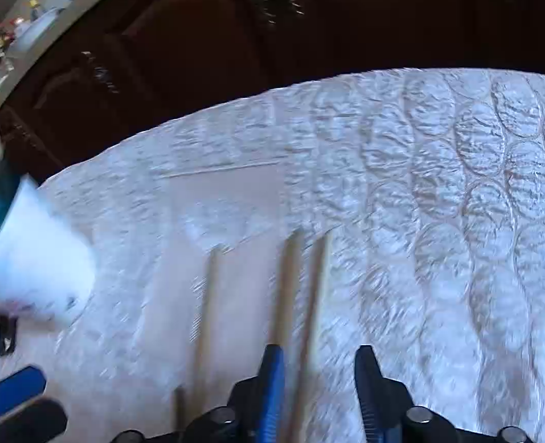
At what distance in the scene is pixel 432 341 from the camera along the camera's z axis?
4.89 inches

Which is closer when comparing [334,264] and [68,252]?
[334,264]

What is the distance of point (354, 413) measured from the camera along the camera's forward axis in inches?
4.68

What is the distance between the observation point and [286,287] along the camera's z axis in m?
0.171

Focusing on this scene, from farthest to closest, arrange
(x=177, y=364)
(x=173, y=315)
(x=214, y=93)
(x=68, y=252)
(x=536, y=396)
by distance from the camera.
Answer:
(x=214, y=93)
(x=68, y=252)
(x=173, y=315)
(x=177, y=364)
(x=536, y=396)

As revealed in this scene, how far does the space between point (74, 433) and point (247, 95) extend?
0.652 metres

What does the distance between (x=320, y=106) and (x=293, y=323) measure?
130 mm

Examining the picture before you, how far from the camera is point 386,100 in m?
0.171

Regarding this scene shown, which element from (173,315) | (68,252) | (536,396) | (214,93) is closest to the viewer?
(536,396)

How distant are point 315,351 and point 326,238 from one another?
63 mm

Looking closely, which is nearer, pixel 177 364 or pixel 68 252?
pixel 177 364

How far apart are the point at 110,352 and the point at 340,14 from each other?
588mm

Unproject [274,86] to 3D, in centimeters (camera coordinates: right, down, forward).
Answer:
(-0.3, -28.4, 62.4)

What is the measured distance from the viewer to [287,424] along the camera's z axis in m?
0.127

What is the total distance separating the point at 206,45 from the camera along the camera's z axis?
0.559 m

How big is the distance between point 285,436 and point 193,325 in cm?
8.7

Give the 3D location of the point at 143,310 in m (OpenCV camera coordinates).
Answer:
(-0.093, 0.059, 0.206)

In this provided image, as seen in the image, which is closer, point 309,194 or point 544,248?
point 544,248

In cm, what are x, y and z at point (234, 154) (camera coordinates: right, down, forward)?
(-2.6, -4.6, 21.1)

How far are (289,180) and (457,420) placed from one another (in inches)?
6.30

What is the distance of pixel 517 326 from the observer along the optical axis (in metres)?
0.109

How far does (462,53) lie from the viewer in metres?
0.463

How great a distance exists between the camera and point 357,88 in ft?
0.590
